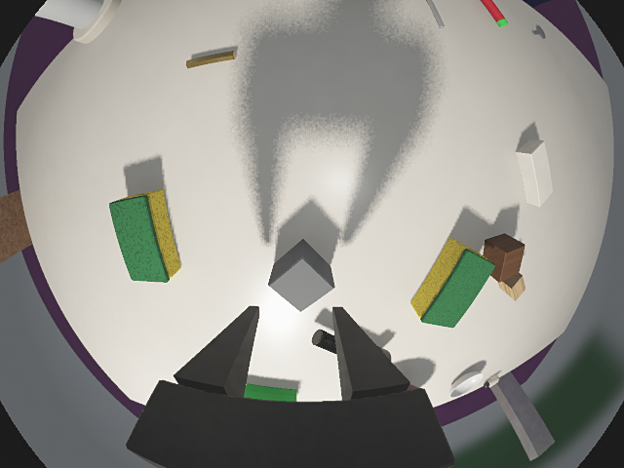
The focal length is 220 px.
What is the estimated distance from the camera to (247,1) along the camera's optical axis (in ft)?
0.39

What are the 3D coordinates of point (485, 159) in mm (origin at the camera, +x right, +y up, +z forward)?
(186, 80, 175)

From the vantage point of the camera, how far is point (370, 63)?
5.78 inches

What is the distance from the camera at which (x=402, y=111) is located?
0.16 meters

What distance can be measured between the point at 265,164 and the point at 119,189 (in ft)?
0.58

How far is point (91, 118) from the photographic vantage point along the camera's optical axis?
14.2 cm

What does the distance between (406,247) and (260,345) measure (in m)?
0.21

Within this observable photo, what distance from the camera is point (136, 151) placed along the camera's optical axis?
0.540ft

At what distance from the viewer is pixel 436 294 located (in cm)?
19.5

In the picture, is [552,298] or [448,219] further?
[552,298]

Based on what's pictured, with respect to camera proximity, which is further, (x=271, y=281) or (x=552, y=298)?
(x=552, y=298)

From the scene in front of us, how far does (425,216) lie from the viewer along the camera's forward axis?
0.20m

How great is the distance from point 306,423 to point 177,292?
223mm

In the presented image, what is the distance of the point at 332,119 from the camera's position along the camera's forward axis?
0.17 metres

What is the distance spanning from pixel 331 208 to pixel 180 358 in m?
0.32

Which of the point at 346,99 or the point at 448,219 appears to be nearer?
the point at 346,99

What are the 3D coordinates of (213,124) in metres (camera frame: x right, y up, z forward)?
(-0.087, 0.096, 0.163)
